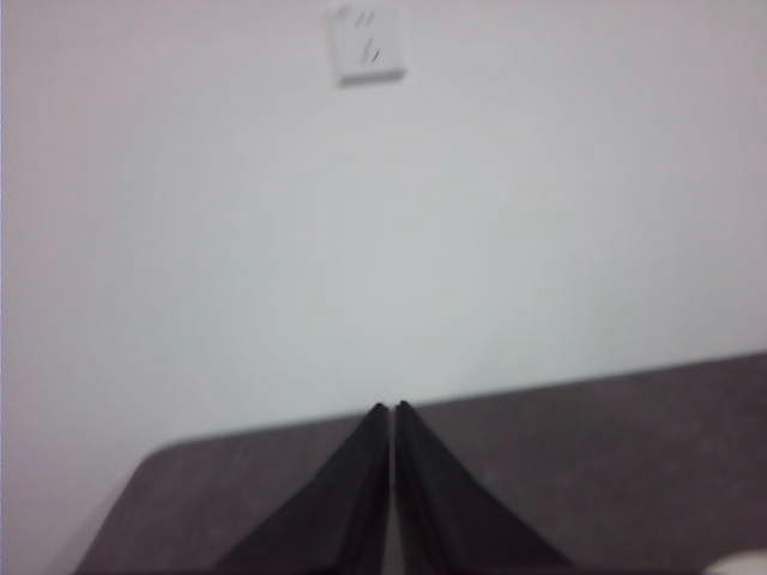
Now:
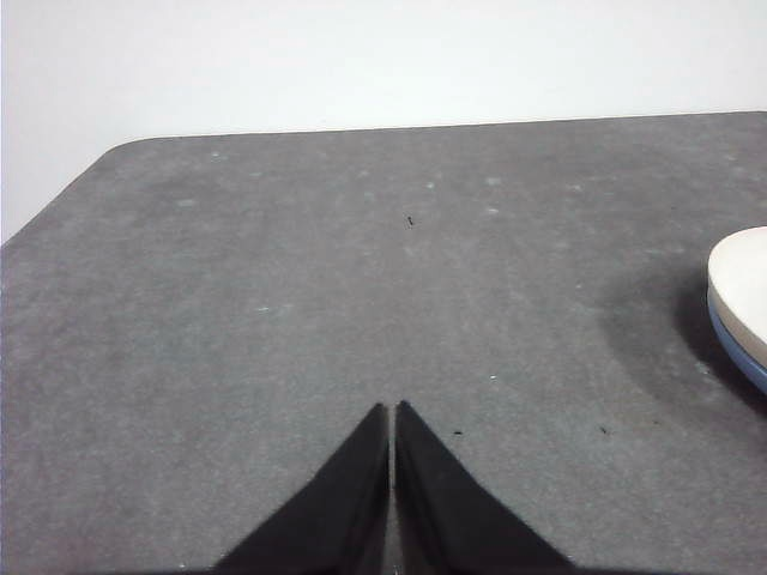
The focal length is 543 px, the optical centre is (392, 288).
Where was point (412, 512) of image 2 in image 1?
on the gripper
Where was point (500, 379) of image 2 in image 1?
out of view
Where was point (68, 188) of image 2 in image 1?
[103, 526]
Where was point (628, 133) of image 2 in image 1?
[599, 404]
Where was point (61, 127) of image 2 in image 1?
[95, 448]
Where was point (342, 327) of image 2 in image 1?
out of view
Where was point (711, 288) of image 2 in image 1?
out of view
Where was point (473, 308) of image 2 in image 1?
out of view
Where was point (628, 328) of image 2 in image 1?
out of view
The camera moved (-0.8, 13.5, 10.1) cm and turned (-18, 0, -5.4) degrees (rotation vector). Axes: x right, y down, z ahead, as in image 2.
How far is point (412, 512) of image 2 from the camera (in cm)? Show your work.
In image 1: it moves with the camera, so can't triangulate
Estimated depth ≈ 9.4 cm
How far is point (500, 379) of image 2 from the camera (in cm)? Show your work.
In image 1: out of view, so can't triangulate
Estimated depth ≈ 30.6 cm
